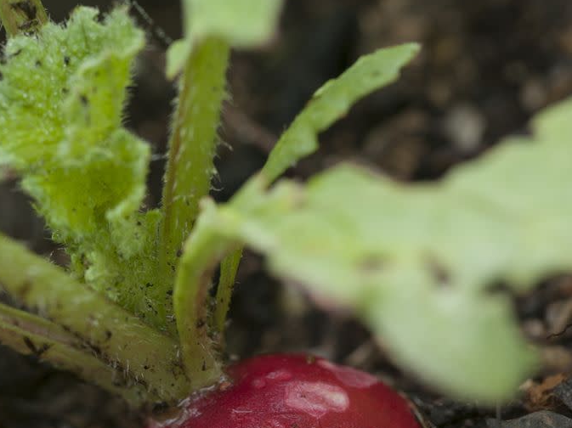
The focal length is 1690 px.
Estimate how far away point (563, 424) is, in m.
0.14
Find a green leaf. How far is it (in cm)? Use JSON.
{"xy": [79, 144], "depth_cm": 13.1}
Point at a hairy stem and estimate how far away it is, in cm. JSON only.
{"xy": [191, 147], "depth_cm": 13.5}
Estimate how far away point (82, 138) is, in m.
0.13
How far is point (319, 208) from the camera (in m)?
0.11
